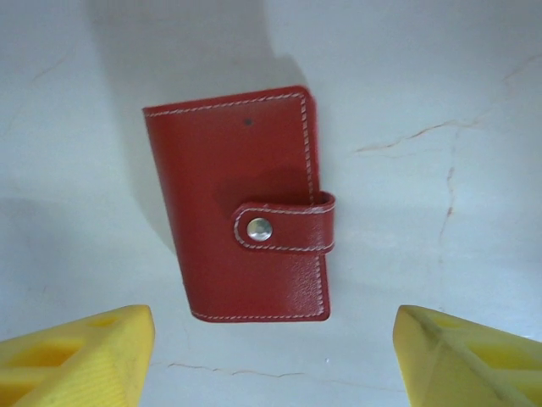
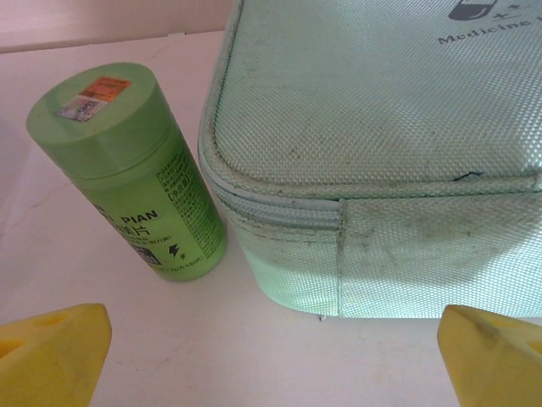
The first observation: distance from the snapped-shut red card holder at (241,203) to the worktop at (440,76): 8.7 centimeters.
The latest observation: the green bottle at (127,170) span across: 4.8 centimeters.
